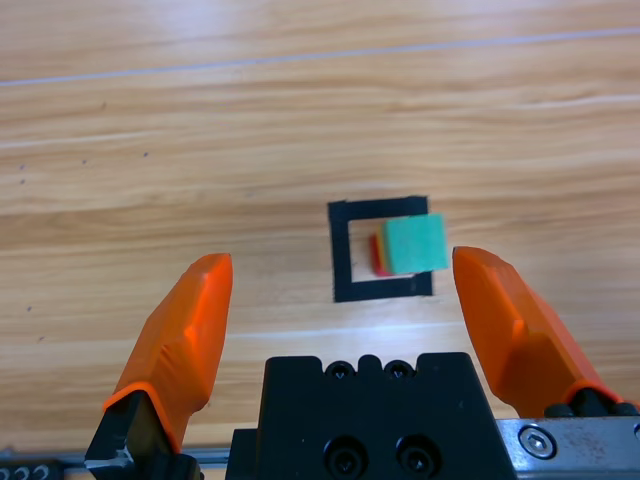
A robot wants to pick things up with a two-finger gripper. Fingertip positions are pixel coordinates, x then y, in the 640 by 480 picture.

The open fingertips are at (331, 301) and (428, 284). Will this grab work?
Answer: No

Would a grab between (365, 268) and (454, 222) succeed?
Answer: Yes

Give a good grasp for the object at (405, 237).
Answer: [[371, 249], [448, 240]]

